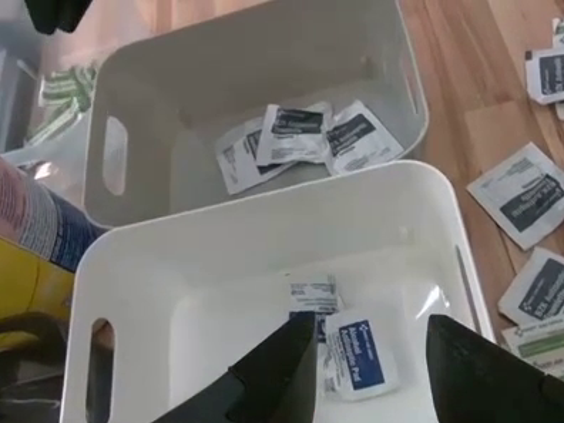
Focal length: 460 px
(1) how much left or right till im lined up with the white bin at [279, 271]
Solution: 4.9 centimeters to the left to line up with the white bin at [279, 271].
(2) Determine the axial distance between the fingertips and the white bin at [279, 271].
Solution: 17.9 centimeters or so.
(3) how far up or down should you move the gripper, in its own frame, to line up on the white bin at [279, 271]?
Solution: The up/down offset of the white bin at [279, 271] from the tool axis, in the gripper's frame, is 5.2 centimeters down.
